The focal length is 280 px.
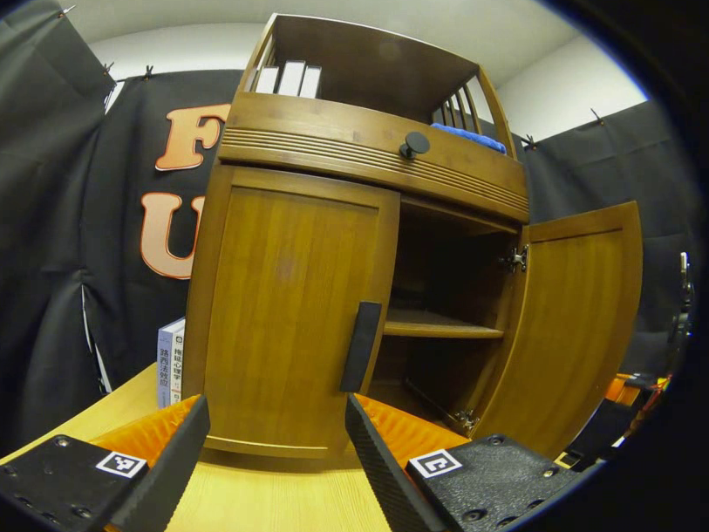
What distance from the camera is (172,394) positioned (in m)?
0.485

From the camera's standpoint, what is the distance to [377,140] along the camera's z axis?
40.0 cm

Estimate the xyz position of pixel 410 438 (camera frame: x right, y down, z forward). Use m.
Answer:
(0.031, 0.083, 0.099)

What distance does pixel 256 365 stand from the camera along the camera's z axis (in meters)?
0.355

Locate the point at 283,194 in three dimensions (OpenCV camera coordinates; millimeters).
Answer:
(-94, -112, 363)

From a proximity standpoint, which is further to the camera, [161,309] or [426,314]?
[161,309]

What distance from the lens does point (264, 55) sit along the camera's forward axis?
44.1cm

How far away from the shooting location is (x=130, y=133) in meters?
0.697

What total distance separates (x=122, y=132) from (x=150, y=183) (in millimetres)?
325

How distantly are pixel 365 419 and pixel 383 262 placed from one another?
30.1 cm

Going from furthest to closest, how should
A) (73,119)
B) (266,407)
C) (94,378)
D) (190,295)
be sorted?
1. (94,378)
2. (73,119)
3. (266,407)
4. (190,295)

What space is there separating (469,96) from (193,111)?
37.96 inches

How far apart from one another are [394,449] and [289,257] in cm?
31.3

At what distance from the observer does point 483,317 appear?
21.63 inches

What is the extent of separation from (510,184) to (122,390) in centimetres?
104.7

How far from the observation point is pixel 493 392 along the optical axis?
44.5cm

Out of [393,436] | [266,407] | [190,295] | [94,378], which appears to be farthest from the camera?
[94,378]

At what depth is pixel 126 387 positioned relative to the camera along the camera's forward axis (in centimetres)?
49.0

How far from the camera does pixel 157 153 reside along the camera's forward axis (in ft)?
2.415

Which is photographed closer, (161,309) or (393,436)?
(393,436)

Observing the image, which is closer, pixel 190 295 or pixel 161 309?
pixel 190 295

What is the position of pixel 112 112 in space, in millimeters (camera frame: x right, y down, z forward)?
(-925, -744, 643)

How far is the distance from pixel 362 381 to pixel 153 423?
1.042 ft
